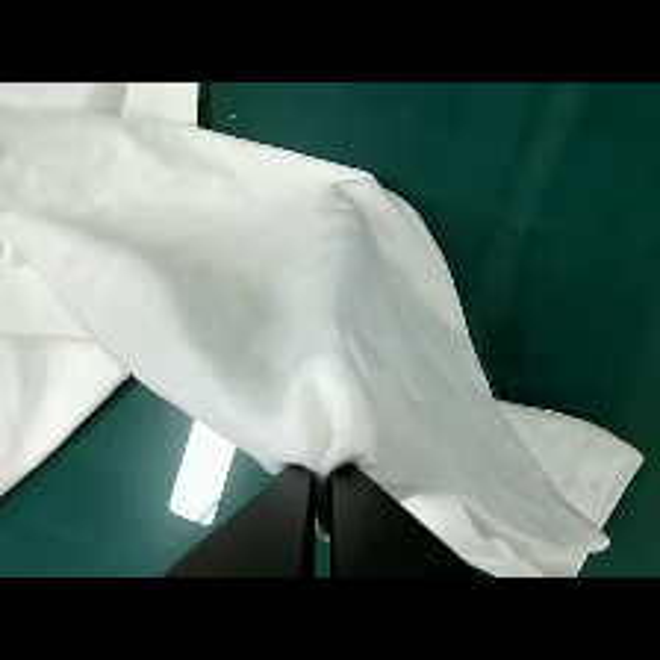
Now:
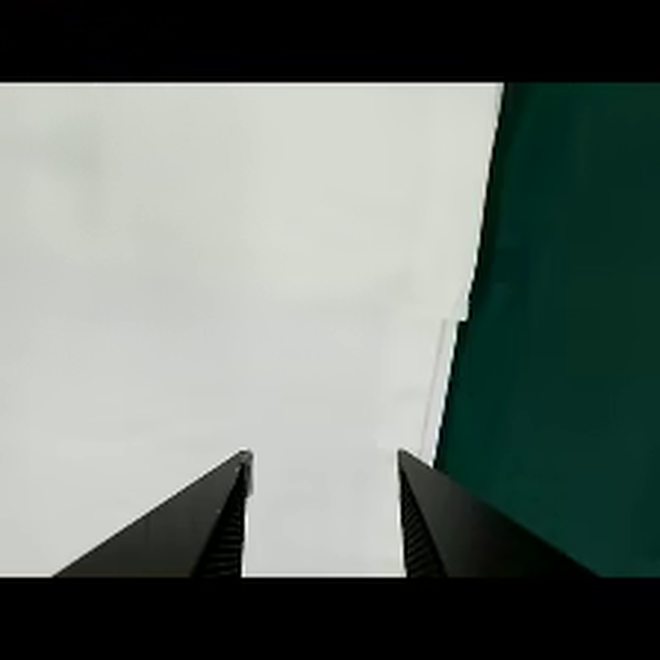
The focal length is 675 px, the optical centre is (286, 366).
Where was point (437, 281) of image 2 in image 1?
out of view
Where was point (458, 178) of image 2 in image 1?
out of view
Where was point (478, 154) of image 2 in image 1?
out of view
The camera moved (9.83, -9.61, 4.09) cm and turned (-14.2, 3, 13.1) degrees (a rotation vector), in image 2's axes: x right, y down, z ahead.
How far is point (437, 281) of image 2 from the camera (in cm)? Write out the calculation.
Match in image 1: out of view, so can't triangulate
Depth: about 30.1 cm
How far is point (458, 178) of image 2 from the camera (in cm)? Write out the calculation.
Match in image 1: out of view, so can't triangulate
Depth: about 28.5 cm
